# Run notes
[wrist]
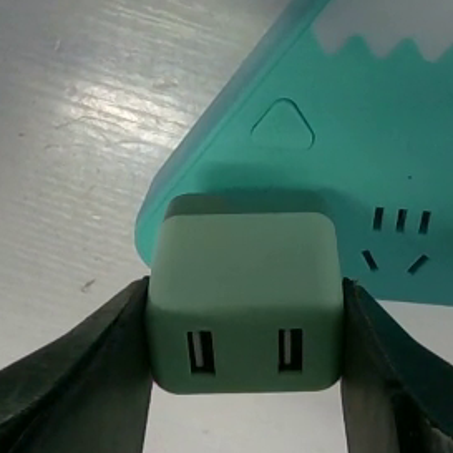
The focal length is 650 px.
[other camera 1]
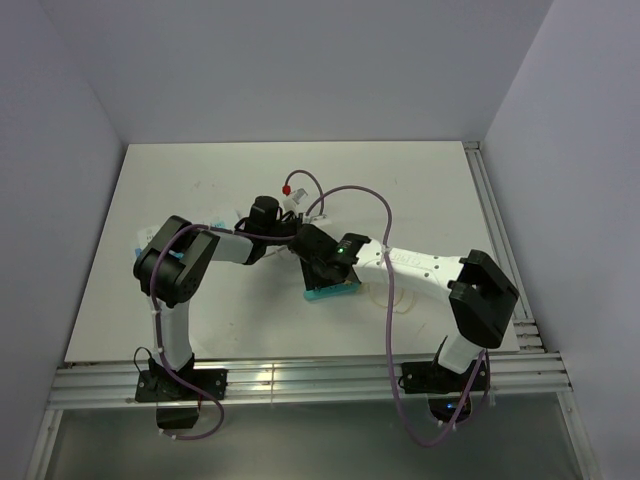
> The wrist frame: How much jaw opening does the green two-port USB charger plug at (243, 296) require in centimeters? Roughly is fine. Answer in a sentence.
For the green two-port USB charger plug at (243, 296), the width is 4 cm.
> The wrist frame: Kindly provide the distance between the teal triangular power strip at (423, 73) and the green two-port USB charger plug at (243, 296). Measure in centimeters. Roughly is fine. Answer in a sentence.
The distance separating the teal triangular power strip at (423, 73) and the green two-port USB charger plug at (243, 296) is roughly 7 cm.
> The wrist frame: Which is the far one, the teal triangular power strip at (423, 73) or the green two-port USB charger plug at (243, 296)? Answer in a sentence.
From the camera's viewpoint, the farther of the teal triangular power strip at (423, 73) and the green two-port USB charger plug at (243, 296) is the teal triangular power strip.
